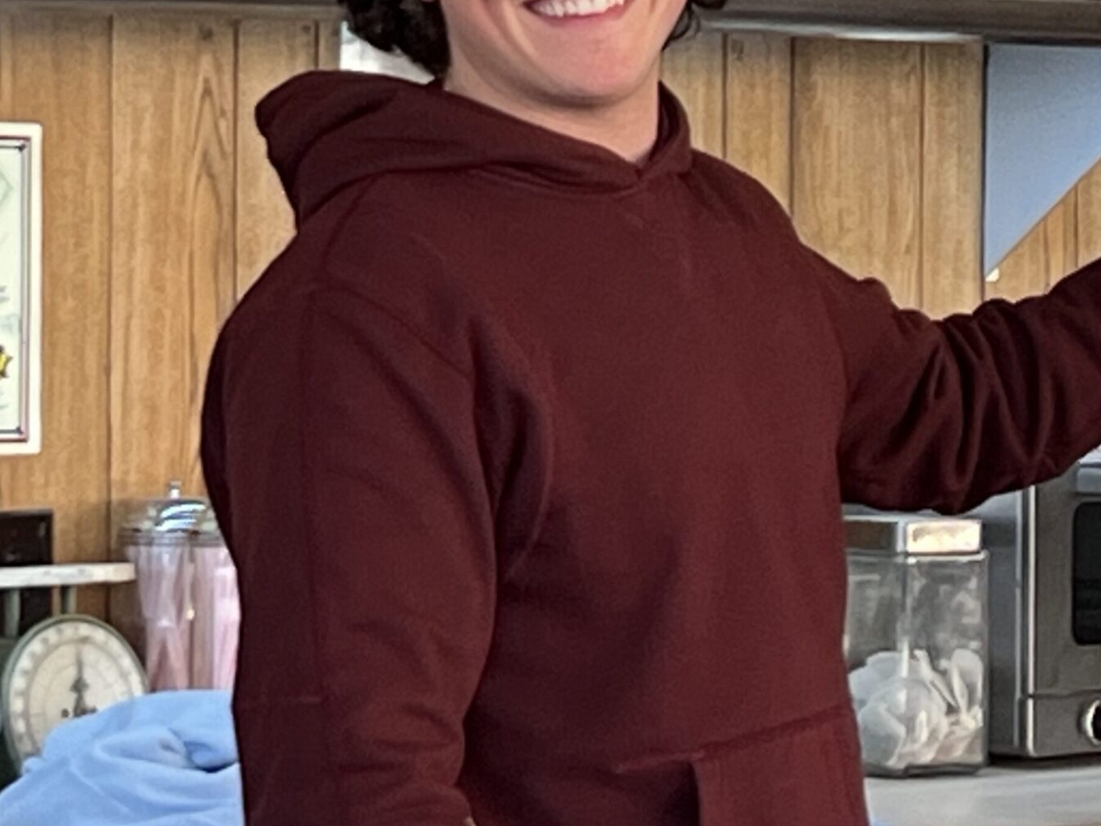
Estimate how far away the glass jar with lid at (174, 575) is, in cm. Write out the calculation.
Endpoints: (172, 483), (207, 689)
Physical span: about 19.5 cm
Apparent span = sqrt((207 - 172)^2 + (689 - 483)^2) = 209 px
Focal length: about 3820 px
Depth = focal length * physical span / apparent span = 3820 * 19.5 / 209 = 356.4 cm
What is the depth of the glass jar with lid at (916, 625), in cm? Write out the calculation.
Endpoints: (912, 514), (916, 775)
Physical span: about 26.3 cm
Apparent span = sqrt((916 - 912)^2 + (775 - 514)^2) = 261 px
Depth = focal length * physical span / apparent span = 3820 * 26.3 / 261 = 384.9 cm
